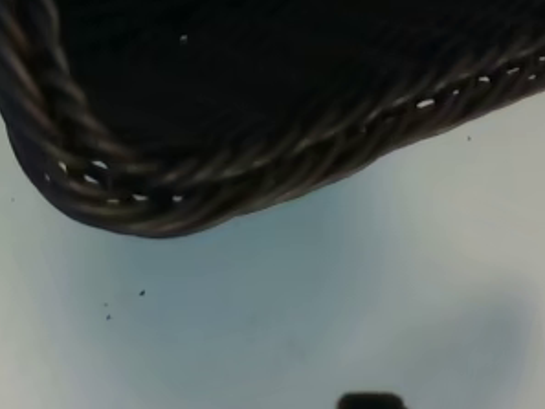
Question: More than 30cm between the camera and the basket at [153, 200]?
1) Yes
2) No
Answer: 2

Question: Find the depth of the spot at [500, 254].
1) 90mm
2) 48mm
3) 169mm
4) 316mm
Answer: 4

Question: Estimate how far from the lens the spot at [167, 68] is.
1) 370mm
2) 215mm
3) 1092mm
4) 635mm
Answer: 2

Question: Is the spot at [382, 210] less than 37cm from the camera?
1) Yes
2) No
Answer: 1

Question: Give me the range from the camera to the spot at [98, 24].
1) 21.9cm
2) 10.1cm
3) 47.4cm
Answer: 1

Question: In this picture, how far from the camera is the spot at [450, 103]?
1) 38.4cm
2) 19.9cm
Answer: 2

